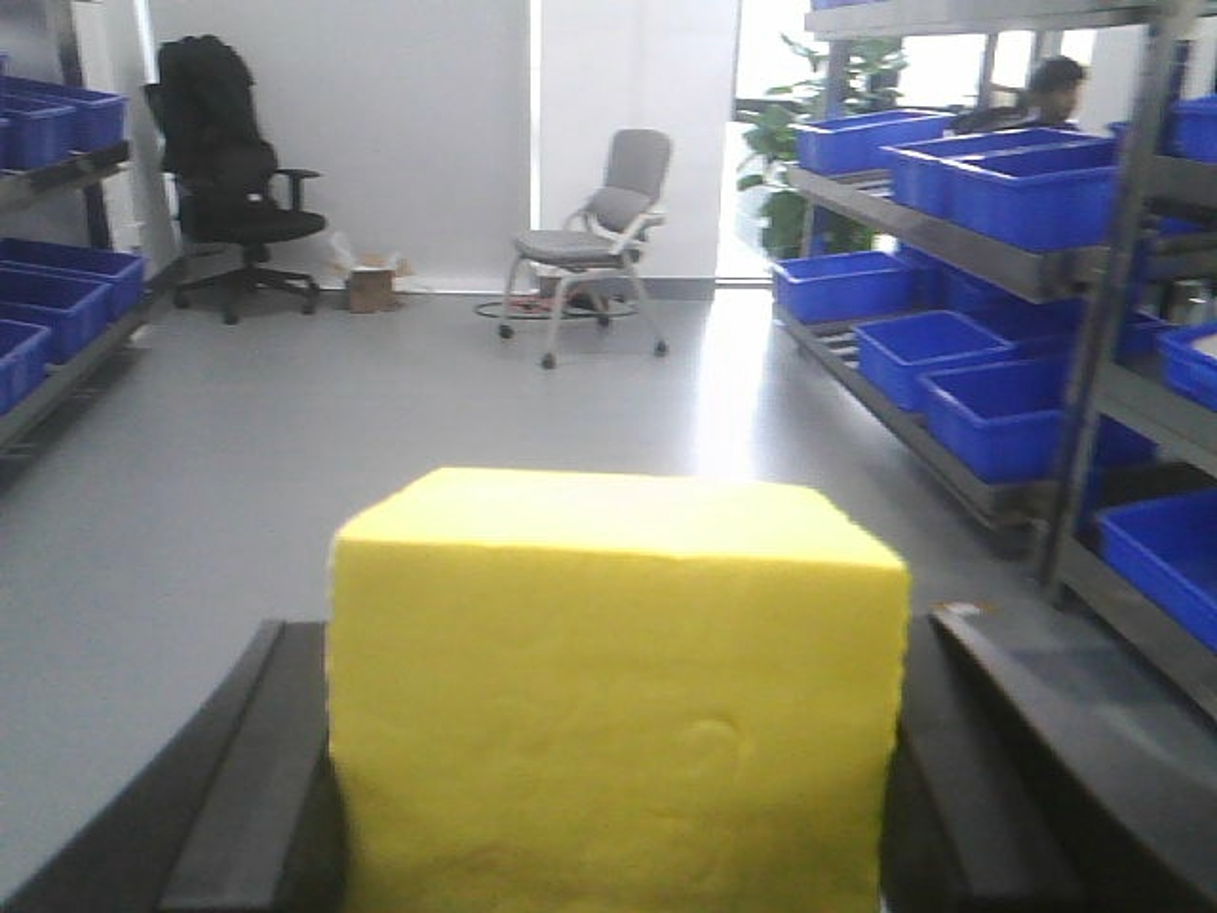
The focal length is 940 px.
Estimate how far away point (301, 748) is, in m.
0.08
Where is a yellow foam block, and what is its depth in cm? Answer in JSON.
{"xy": [615, 689], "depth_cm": 8.3}
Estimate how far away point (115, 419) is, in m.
2.93
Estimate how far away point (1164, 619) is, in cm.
184.3
